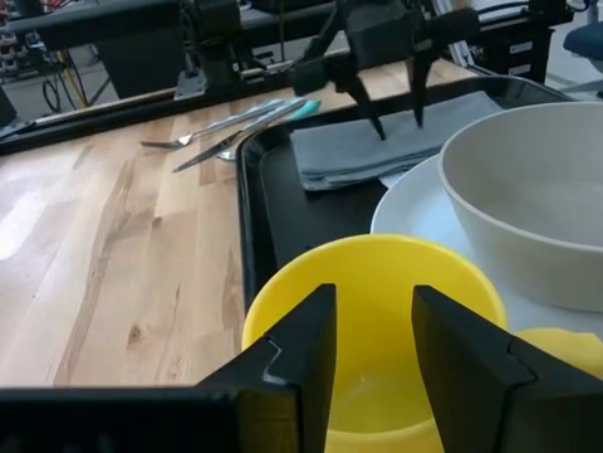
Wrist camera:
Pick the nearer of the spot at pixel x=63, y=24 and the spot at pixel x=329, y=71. spot at pixel x=329, y=71
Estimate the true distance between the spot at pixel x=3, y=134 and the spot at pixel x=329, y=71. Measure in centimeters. 59.6
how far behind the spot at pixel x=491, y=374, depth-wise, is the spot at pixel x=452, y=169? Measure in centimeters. 19.5
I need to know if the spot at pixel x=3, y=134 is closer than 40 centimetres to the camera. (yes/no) No
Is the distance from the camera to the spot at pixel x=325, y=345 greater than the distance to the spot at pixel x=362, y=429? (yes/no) No
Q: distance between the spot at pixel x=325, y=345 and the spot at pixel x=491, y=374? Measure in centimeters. 3.2
